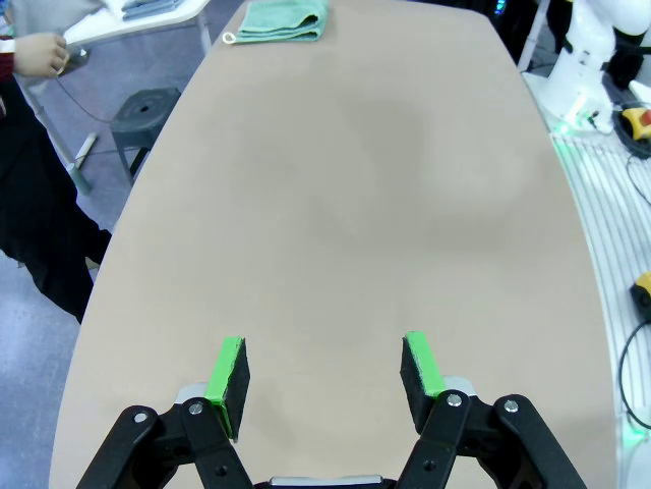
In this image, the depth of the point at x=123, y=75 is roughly 214.6 cm.
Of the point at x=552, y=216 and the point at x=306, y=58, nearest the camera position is the point at x=552, y=216.
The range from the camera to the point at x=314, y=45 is 61.0 cm.
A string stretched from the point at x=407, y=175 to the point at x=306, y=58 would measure 31.3 cm.
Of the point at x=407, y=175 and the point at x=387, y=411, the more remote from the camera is the point at x=407, y=175.
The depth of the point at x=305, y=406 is 31.0 cm.
